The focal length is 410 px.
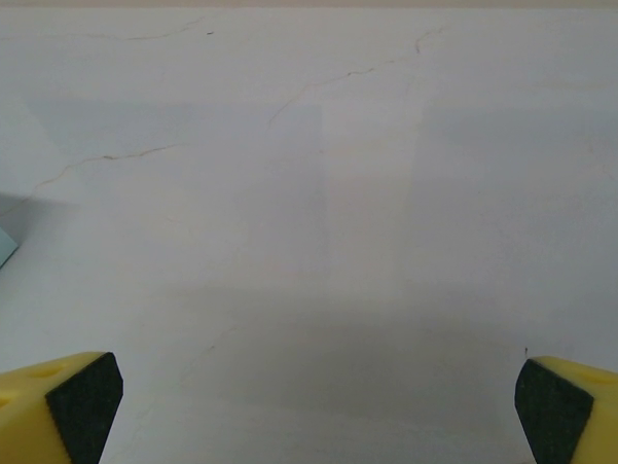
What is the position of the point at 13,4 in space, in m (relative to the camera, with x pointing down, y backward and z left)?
(-0.251, -0.444, 0.326)

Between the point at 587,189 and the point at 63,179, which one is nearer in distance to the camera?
the point at 587,189

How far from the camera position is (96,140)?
0.935ft

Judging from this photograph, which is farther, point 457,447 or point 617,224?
point 617,224

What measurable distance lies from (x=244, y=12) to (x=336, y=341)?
34.9 cm

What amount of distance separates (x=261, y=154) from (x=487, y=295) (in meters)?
0.16

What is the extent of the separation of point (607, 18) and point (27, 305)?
47.7cm

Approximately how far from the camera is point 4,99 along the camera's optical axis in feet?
1.07

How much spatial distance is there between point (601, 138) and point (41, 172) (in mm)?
363

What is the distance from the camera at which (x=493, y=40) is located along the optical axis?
13.07 inches

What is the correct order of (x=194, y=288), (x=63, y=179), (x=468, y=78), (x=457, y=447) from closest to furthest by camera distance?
1. (x=457, y=447)
2. (x=194, y=288)
3. (x=63, y=179)
4. (x=468, y=78)

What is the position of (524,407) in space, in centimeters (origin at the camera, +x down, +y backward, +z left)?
(4.0, -9.0, -4.9)

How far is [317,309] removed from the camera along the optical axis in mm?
192

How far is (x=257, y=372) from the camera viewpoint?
0.17 m

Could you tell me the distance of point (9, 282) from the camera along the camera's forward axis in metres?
0.21

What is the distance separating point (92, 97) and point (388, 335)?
294 millimetres

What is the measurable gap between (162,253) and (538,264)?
0.19 m

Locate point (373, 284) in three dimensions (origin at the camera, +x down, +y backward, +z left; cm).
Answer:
(2.6, -19.7, -3.2)

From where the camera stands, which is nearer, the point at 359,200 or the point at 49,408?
the point at 49,408

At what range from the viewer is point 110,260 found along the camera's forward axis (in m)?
0.22

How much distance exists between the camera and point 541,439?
0.277 ft

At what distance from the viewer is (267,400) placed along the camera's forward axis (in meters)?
0.17

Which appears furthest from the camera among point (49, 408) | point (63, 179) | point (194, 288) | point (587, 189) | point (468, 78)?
point (468, 78)
